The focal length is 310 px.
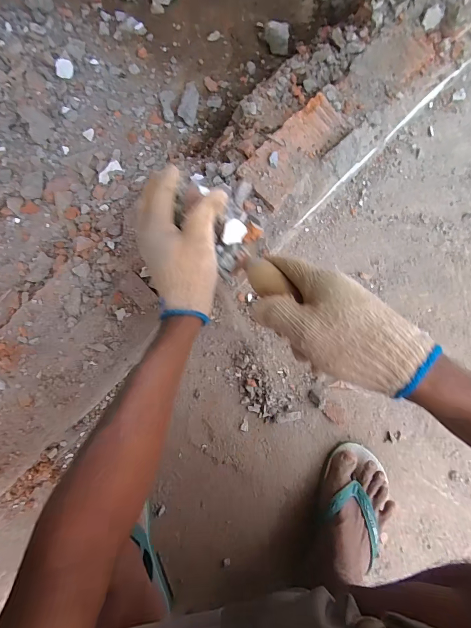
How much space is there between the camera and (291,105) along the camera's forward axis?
0.515 m

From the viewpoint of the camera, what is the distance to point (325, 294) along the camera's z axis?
0.246 meters

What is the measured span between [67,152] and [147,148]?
0.482ft

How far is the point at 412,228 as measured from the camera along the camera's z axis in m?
0.586

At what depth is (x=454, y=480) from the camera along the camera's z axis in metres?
0.521

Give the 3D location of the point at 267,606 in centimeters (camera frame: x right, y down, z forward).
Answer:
(3.3, 29.9, 32.2)

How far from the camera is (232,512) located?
1.691 ft

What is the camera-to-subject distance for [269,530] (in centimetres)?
50.9

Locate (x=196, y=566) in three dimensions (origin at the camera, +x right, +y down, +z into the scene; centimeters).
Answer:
(-6.3, 40.2, 50.1)

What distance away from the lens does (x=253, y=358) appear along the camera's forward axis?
0.542 meters

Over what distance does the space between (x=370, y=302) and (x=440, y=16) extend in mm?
554

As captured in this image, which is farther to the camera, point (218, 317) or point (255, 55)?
point (255, 55)

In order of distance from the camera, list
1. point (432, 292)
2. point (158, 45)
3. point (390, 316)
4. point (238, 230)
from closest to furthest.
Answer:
point (390, 316), point (238, 230), point (432, 292), point (158, 45)

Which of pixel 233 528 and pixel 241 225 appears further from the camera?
pixel 233 528

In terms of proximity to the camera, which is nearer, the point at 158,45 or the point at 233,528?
the point at 233,528

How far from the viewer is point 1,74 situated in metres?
0.573

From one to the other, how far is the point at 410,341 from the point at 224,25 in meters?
0.742

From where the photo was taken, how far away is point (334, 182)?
1.615 ft

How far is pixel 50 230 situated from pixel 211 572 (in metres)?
0.640

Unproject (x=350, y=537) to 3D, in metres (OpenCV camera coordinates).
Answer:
(0.164, 0.321, 0.452)

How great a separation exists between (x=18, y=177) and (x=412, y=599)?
30.35 inches

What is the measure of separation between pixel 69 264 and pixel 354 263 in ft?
1.622

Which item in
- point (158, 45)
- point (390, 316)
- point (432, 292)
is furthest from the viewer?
point (158, 45)
